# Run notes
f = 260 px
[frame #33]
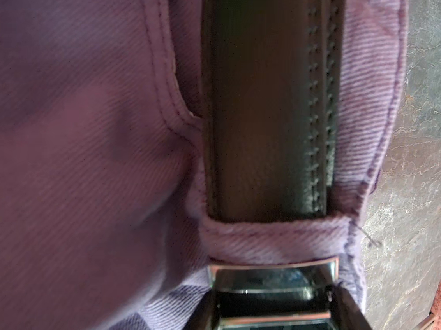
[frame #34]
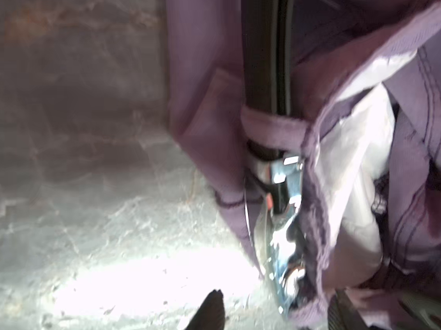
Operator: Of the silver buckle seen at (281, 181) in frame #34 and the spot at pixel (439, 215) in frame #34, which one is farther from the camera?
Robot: The more distant is the spot at pixel (439, 215) in frame #34.
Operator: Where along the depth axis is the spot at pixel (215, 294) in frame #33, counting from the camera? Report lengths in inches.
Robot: I'd estimate 3.6 inches.
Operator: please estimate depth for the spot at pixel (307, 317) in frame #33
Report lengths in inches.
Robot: It's about 3.3 inches away.
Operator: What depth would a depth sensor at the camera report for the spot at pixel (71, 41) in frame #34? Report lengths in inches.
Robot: Looks like 5.1 inches.
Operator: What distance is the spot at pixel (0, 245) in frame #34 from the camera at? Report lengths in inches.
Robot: Around 5.4 inches.
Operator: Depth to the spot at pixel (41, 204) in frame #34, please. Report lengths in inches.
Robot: Roughly 5.5 inches from the viewpoint.
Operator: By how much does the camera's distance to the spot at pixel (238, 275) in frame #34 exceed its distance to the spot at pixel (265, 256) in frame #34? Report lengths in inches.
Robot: It's 2.1 inches deeper.
